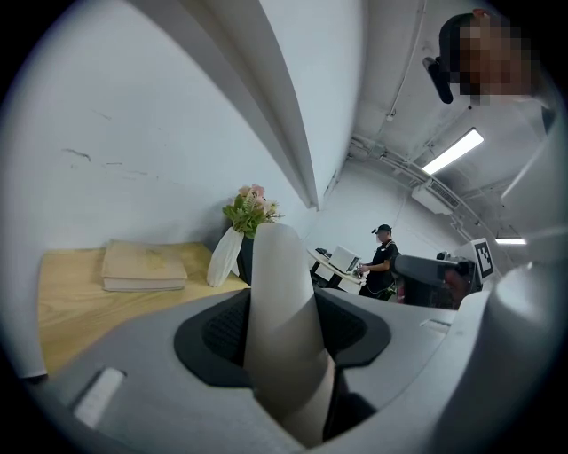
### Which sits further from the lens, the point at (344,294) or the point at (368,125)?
The point at (368,125).

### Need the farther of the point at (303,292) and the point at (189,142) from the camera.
The point at (189,142).

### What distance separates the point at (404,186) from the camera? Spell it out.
Two hundred ninety-seven centimetres.

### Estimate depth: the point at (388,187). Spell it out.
Three hundred twelve centimetres.

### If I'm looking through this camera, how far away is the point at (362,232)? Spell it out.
Three hundred twenty-two centimetres.

